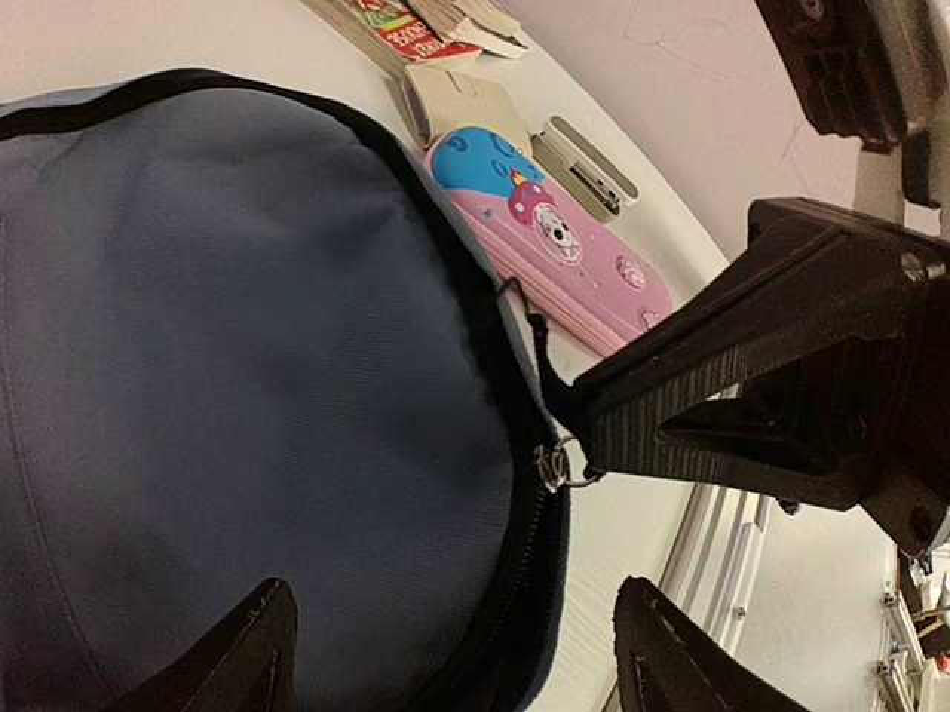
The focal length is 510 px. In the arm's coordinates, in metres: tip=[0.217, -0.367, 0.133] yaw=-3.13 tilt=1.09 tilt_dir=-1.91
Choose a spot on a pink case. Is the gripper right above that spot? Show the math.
Pink case: at (582, 275)
Going straight down, the gripper lands at: (325, 604)
Gap right in the picture ≈ 0.143 m
Gap up in the picture ≈ 0.200 m
Picture right, in the arm's axes = (cos(yaw), sin(yaw)) = (cos(-3.13), sin(-3.13)) = (-1.000, -0.012)
Picture up, in the arm's axes = (-sin(yaw), cos(yaw)) = (0.012, -1.000)
Move = gap right × picture right + gap up × picture up = 0.143 × (-1.000, -0.012) + 0.200 × (0.012, -1.000) = (-0.141, -0.202) m
New position = tip + move = (0.217, -0.367) + (-0.141, -0.202) = (0.076, -0.569) m
Distance to move = √((-0.141)² + (-0.202)²) = 0.246 m
Lined up (within 0.02 m)? 0.246 ≥ 0.02, so no
